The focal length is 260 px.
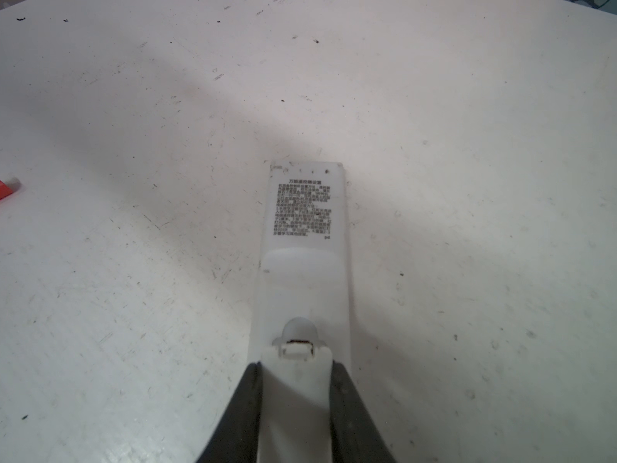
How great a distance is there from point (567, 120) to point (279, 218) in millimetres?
256

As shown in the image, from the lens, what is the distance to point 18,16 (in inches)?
10.61

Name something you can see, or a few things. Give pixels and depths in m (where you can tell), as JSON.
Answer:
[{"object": "remote control", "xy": [303, 224], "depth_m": 0.159}, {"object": "flat white battery cover", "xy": [295, 385]}]

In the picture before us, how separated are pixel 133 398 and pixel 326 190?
5.89 inches

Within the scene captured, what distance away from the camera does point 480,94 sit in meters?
0.238

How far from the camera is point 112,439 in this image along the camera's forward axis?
0.375 feet

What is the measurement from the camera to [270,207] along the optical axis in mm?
167

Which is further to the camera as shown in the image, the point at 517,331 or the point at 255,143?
the point at 255,143

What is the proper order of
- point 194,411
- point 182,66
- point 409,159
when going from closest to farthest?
point 194,411, point 409,159, point 182,66

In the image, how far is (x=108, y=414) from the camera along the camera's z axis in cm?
11.8

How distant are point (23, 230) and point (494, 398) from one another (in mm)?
282

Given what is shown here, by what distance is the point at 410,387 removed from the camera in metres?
0.132

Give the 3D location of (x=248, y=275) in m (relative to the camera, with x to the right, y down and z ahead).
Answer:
(-0.035, 0.024, 0.151)

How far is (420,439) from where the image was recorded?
0.404 feet

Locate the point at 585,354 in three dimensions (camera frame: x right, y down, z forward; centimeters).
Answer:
(14.4, 6.0, 14.4)

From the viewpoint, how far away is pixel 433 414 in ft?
0.419

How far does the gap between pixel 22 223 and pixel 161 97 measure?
13.2cm

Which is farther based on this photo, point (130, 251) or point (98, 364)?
point (130, 251)
